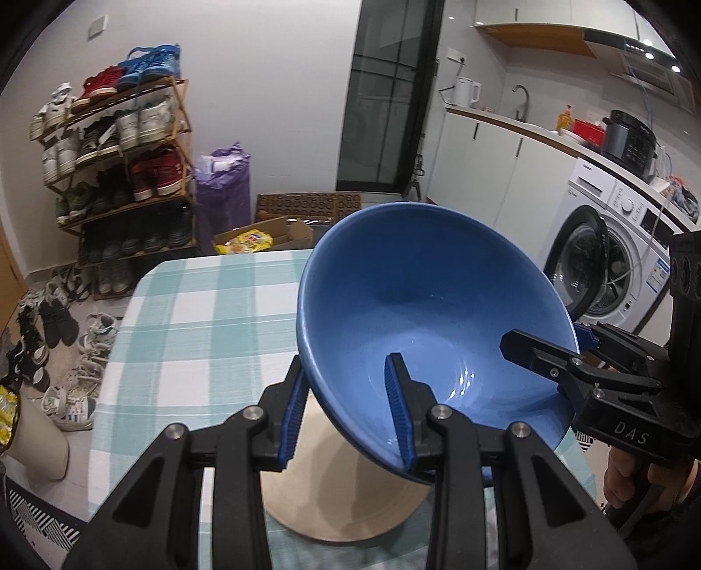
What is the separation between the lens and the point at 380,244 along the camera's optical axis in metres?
0.169

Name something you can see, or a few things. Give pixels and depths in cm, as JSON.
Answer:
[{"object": "blue bowl", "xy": [434, 316], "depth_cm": 19.4}, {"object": "beige plate", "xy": [342, 509], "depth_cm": 20.5}, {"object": "worktop", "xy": [197, 316], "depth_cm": 39.0}]

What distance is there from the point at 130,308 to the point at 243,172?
2.134 ft

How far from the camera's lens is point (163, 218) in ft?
2.992

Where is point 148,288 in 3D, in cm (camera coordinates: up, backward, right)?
(0.5, -41.6, -38.6)

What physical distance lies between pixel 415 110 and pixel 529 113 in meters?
0.911

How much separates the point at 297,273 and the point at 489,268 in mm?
385

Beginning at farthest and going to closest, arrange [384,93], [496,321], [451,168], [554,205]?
[451,168] → [384,93] → [554,205] → [496,321]

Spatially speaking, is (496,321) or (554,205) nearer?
(496,321)

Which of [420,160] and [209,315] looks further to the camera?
[420,160]

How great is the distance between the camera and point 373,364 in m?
0.164

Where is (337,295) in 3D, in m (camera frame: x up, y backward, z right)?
(-0.003, -0.149, -0.006)

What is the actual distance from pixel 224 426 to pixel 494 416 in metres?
0.153

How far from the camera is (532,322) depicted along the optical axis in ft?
0.506

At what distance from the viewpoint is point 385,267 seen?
0.585ft

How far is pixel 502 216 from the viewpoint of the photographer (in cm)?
134.5

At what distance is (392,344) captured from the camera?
0.178 meters

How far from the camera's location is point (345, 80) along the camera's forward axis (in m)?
0.874
